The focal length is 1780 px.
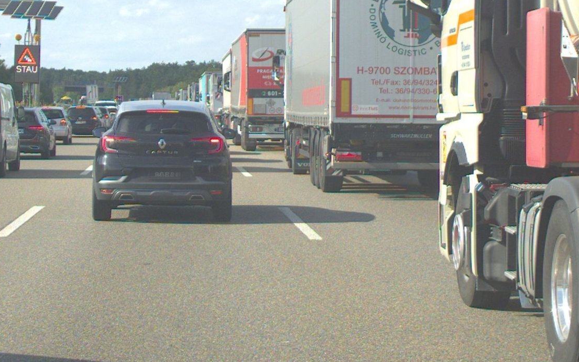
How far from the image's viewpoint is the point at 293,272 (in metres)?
16.2

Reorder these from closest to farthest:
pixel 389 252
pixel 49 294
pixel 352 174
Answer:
pixel 49 294 < pixel 389 252 < pixel 352 174

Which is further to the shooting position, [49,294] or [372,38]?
[372,38]

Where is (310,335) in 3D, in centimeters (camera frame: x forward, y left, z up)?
(1180, -14, -101)

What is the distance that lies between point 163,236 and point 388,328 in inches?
323

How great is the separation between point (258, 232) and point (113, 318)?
27.9 feet

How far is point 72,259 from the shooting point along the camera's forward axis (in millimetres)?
17219

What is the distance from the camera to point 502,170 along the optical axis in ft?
42.1

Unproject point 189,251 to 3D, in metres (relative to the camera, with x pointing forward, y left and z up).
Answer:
(18.16, 1.02, -0.72)

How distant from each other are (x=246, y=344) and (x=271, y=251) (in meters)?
7.03

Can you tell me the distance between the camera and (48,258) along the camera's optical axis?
17.2 m

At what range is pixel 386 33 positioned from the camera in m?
27.9

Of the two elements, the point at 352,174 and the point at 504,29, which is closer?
the point at 504,29

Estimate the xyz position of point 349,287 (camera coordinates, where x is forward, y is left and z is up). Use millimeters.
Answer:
(14990, -502, -884)

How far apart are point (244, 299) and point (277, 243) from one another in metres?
5.43

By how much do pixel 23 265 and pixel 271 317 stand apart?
4.49 m

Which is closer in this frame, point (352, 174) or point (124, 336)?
point (124, 336)

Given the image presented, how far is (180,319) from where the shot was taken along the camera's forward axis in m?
12.5

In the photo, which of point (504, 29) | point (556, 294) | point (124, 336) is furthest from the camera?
point (504, 29)

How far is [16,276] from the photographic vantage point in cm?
1550

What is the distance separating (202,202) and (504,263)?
9.97 meters

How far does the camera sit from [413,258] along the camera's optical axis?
17872 mm

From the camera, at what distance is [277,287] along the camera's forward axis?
49.0 ft
